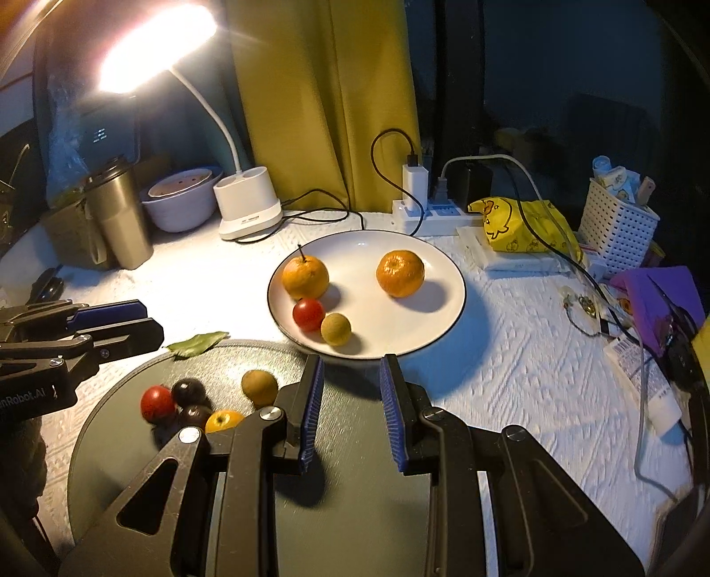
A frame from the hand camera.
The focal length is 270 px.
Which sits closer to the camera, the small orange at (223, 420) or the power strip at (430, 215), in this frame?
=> small orange
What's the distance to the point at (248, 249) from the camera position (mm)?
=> 350
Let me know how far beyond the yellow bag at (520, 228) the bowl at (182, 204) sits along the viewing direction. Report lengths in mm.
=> 91
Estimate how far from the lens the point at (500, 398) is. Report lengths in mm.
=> 172
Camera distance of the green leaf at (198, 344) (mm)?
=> 222
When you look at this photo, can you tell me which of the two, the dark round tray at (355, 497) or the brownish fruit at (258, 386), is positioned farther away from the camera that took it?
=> brownish fruit
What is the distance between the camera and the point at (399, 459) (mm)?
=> 69
